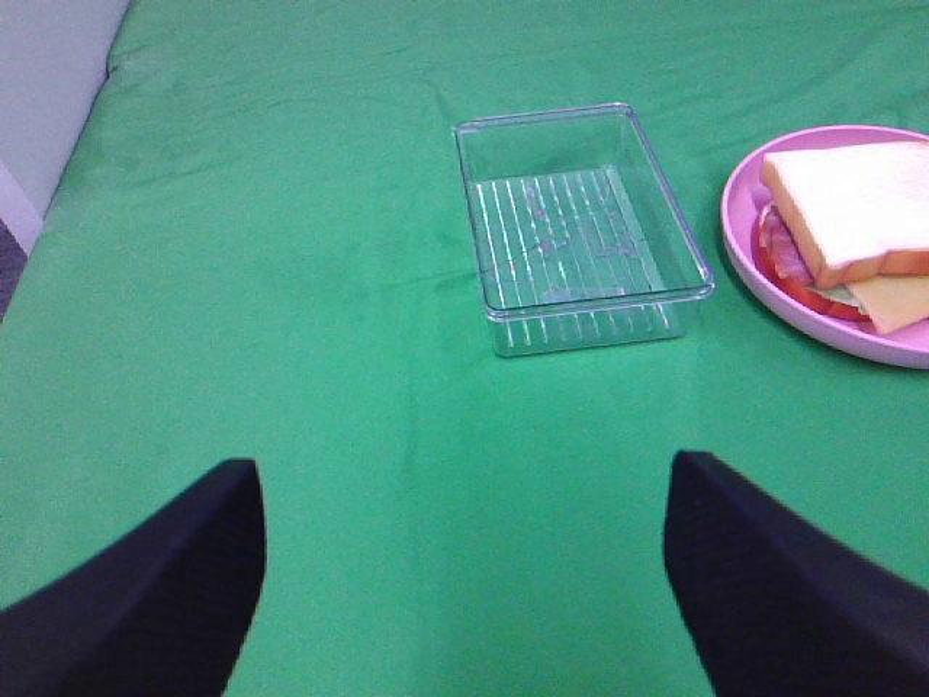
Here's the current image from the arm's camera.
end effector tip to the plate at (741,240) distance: 0.42m
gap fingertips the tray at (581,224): 0.42m
